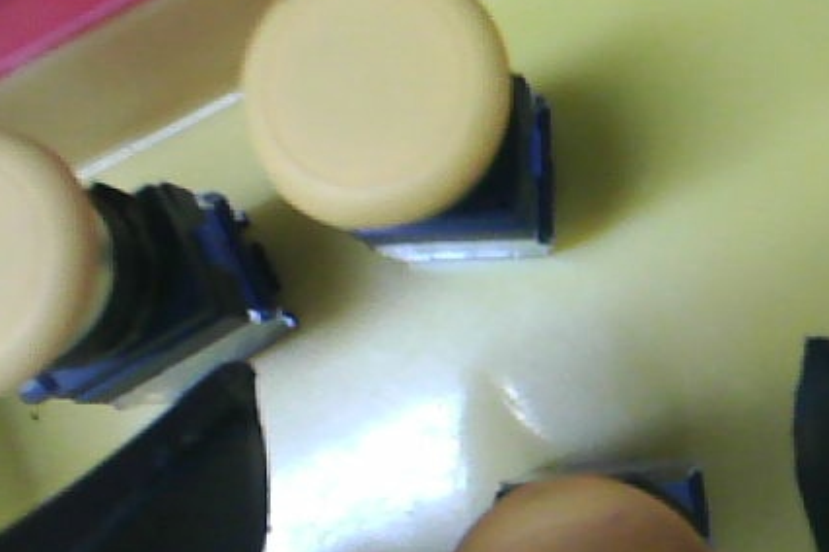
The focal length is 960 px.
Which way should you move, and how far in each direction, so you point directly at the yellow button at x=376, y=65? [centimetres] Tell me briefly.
I'd say 2.3 cm to the left and 3.7 cm up.
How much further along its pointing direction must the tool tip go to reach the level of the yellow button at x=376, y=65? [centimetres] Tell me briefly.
The yellow button at x=376, y=65 is 3.2 cm ahead.
